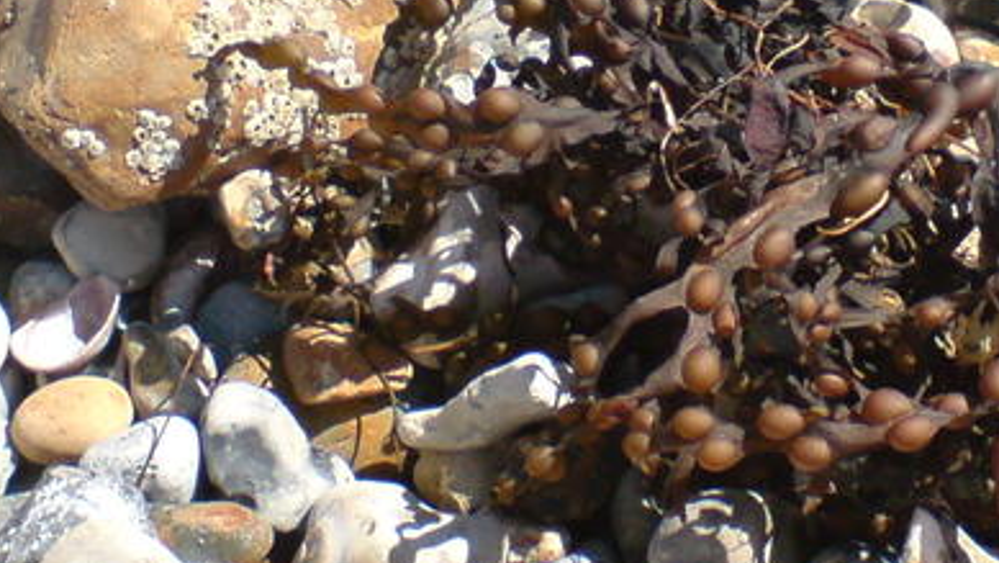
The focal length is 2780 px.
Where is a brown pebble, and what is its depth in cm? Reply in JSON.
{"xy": [340, 366], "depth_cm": 74.5}
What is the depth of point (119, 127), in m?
0.738
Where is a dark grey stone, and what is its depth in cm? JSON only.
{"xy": [47, 530], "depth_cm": 69.5}
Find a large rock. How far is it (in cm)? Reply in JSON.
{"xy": [201, 6], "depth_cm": 74.6}
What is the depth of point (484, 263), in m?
0.747
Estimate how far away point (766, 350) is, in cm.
68.4
